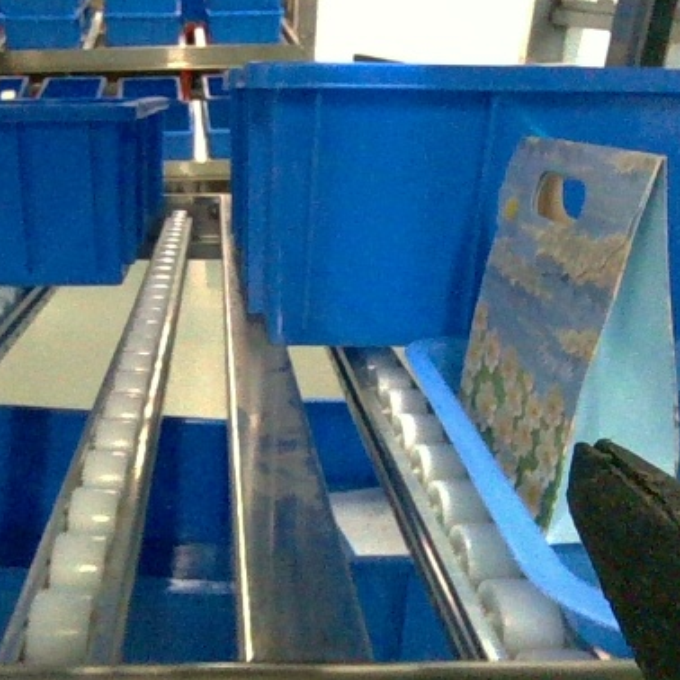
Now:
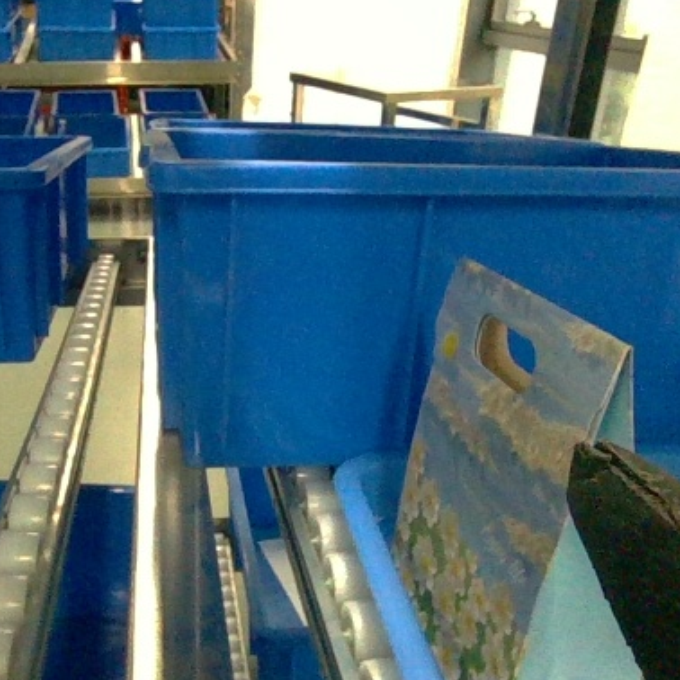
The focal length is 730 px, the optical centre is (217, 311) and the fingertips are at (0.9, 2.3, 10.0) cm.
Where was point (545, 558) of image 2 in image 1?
[591, 348]
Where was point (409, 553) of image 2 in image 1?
[472, 403]
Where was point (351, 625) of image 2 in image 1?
[420, 462]
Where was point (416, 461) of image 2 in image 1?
[479, 321]
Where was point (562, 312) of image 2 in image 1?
[608, 149]
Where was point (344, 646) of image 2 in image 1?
[414, 479]
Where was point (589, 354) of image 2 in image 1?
[630, 173]
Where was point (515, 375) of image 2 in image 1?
[568, 219]
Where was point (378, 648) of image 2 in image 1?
[445, 473]
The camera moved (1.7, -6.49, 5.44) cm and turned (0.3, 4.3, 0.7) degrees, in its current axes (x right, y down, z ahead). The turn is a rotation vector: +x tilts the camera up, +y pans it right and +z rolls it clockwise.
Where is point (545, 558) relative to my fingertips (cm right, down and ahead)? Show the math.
In image 1: (591, 348)
Lens distortion: small
Without the rotation = (591, 348) rotated by (-0.3, -4.3, -0.7) degrees = (525, 346)
Shift in y = 346 - 558 = -212 px
Pixels from centre = 346 - 311 = 35 px
Depth = (focal length × move down - pixels from centre × move ahead) / shift = (730 × (-6.49) - 35 × 5.44) / (-212) = (-4737.7 - 190.4) / (-212) = -4928.1 / (-212) = 23.2 cm
Right of the camera ≈ 10.6 cm
Down from the camera ≈ 8.0 cm
Offset = (right, down, depth) - fingertips = (10.6, 8.0, 23.2) - (0.9, 2.3, 10.0) = (9.7, 5.7, 13.2) cm
Is that point where the fingertips would close? no
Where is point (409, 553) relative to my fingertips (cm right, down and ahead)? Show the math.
In image 1: (472, 403)
Lens distortion: small
Without the rotation = (472, 403) rotated by (-0.3, -4.3, -0.7) degrees = (413, 402)
Shift in y = 402 - 553 = -151 px
Pixels from centre = 402 - 311 = 91 px
Depth = (focal length × move down - pixels from centre × move ahead) / shift = (730 × (-6.49) - 91 × 5.44) / (-151) = (-4737.7 - 495.04) / (-151) = -5232.74 / (-151) = 34.7 cm
Right of the camera = (x - centre x) × depth / focal length = (409 - 217) × 34.7 / 730 = 9.1 cm
Down from the camera = (y - centre y) × depth / focal length = (553 - 311) × 34.7 / 730 = 11.5 cm
Offset = (right, down, depth) - fingertips = (9.1, 11.5, 34.7) - (0.9, 2.3, 10.0) = (8.2, 9.2, 24.7) cm
Is that point where the fingertips would close? no
